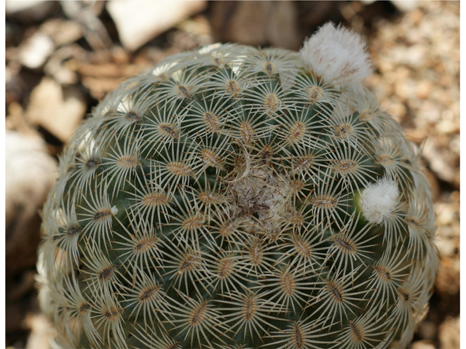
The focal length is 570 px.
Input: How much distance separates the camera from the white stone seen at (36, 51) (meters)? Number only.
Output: 0.156
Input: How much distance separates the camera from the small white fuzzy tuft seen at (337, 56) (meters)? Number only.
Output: 0.105
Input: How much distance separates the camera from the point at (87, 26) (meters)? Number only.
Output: 0.160
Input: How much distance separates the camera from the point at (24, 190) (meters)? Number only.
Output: 0.140
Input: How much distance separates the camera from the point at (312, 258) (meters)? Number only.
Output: 0.094
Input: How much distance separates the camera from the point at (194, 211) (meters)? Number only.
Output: 0.094
